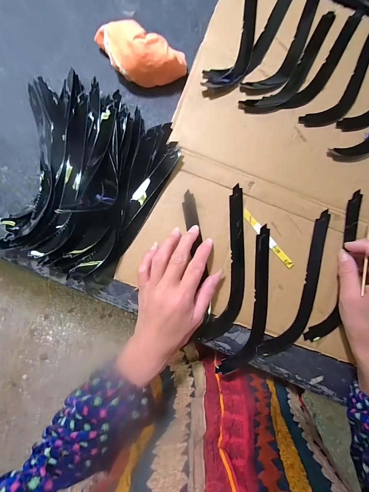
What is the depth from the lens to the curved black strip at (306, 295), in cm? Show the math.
Opposite edges: (330, 214), (267, 356)
Physical span parallel to the image plane ≈ 20.6 cm
Apparent span = √((330 − 267)² + (356 − 214)²) = 155 px
Focal length ≈ 230 px
Depth = focal length × physical span / apparent span = 230 × 20.6 / 155 = 30.6 cm
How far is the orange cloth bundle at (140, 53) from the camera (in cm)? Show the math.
Opposite edges: (103, 25), (175, 81)
Physical span parallel to the image plane ≈ 11.5 cm
Apparent span = √((175 − 103)² + (81 − 25)²) = 91 px
Depth = focal length × physical span / apparent span = 230 × 11.5 / 91 = 29.1 cm
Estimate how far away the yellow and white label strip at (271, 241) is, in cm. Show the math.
Opposite edges: (243, 211), (292, 267)
Physical span parallel to the image plane ≈ 9.9 cm
Apparent span = √((292 − 243)² + (267 − 211)²) = 74 px
Depth = focal length × physical span / apparent span = 230 × 9.9 / 74 = 30.8 cm
